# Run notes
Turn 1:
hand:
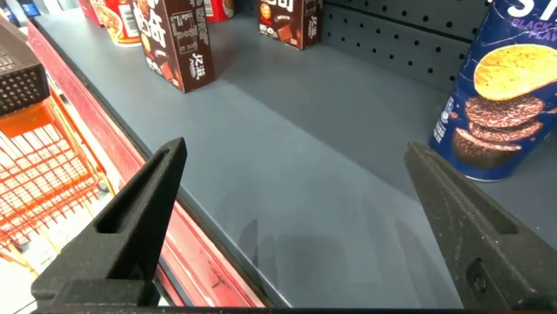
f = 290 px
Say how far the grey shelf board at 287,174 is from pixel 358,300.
9.9 cm

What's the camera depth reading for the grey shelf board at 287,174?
22.1 cm

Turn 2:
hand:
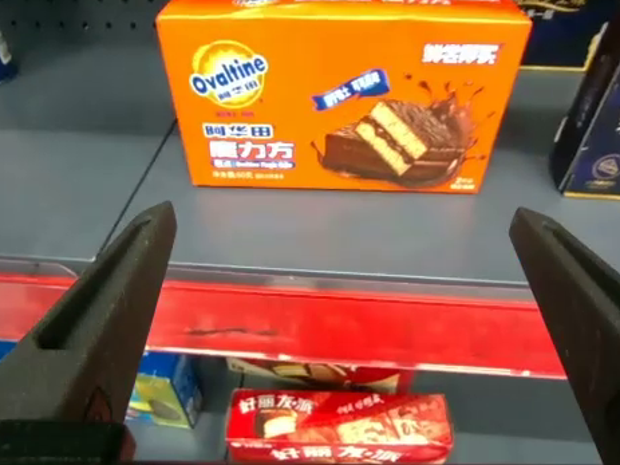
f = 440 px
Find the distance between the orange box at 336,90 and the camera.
22.1 cm

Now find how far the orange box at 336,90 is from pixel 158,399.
44.7 cm

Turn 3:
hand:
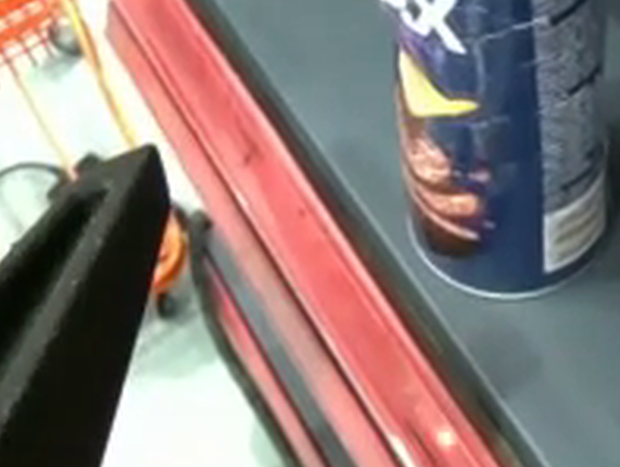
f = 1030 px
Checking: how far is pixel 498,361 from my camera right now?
30.9 cm

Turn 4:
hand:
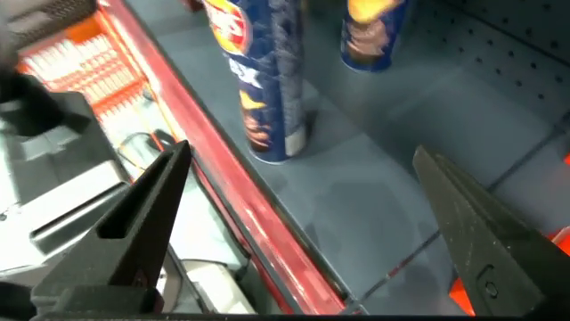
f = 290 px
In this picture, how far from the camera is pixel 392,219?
27.2 cm

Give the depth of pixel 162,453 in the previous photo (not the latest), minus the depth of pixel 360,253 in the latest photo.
108.7 cm

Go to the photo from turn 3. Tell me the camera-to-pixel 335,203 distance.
37.0 cm

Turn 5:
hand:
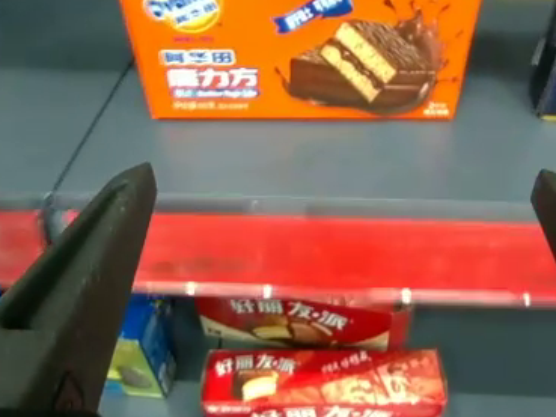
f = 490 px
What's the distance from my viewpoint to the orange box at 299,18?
24.0 cm

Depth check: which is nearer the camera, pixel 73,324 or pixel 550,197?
Pixel 73,324

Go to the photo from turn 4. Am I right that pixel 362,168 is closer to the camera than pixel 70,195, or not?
Yes

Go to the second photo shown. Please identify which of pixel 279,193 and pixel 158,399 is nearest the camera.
Pixel 279,193

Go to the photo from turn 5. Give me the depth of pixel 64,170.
26.9 cm

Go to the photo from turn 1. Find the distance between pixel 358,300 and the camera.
15.8 cm

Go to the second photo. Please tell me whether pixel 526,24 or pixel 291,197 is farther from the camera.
Pixel 291,197

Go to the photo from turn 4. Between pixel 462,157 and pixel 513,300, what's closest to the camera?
Pixel 513,300

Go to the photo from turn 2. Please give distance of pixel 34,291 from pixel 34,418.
19.5 cm

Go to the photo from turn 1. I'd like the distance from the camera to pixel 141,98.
30.5 cm

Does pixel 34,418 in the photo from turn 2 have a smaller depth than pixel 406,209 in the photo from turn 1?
Yes

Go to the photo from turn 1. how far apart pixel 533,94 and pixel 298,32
28.3 cm

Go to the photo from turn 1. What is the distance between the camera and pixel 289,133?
25.4 cm

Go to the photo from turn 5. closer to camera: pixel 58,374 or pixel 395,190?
Pixel 58,374

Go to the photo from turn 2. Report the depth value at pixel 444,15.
19.6 cm

